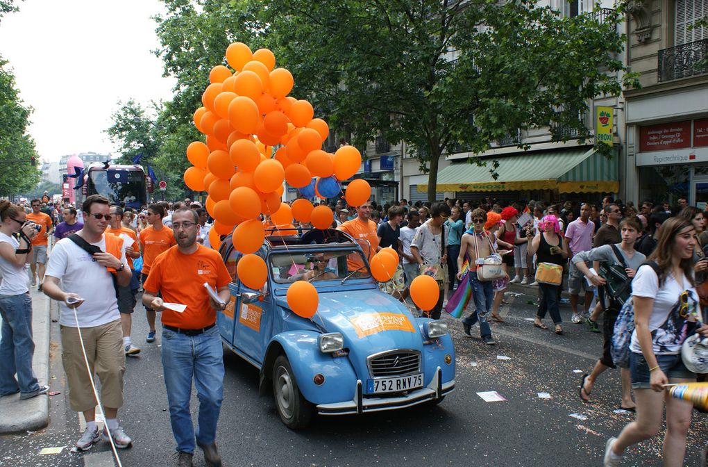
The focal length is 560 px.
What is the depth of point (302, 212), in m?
6.555
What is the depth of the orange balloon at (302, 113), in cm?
608.6
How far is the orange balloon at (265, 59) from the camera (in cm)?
623.0
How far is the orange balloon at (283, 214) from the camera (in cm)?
663.3
